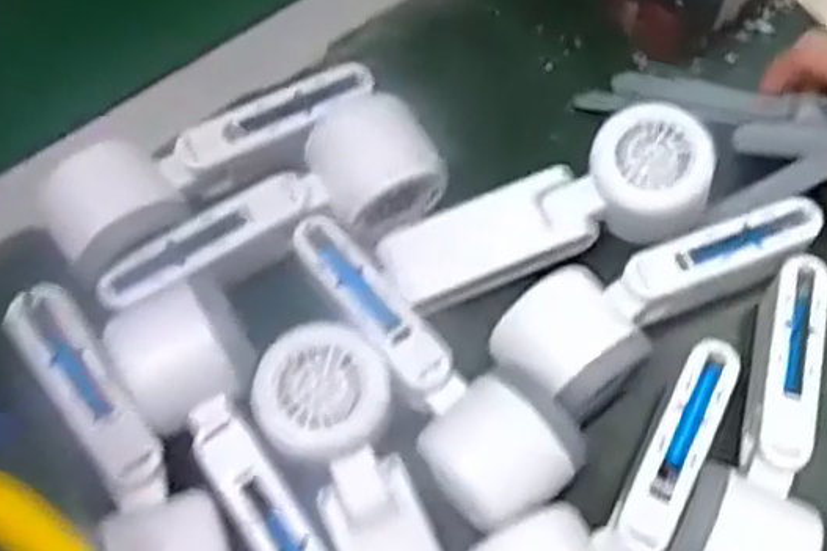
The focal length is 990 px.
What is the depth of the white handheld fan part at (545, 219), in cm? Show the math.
Edges: (405, 299), (712, 135)
True size ≈ 17.0 cm
Size in the image = √((712 − 405)² + (299 − 135)²) = 348 px
Depth = focal length × true size / size in the image = 990 × 17.0 / 348 = 48.4 cm
